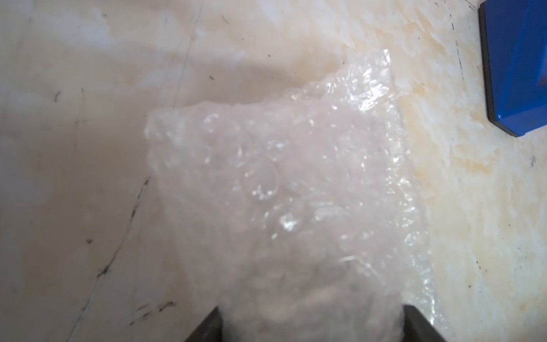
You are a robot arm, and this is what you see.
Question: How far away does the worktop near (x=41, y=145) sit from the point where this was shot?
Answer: 10.3 centimeters

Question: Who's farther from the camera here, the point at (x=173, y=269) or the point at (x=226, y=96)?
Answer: the point at (x=226, y=96)

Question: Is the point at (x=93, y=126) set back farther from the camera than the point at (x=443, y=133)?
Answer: no

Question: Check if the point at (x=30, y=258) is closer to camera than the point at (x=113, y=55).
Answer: yes

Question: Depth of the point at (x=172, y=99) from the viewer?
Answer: 12.3 centimeters

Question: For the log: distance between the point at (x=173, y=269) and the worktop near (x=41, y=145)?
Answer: 6.1 centimeters

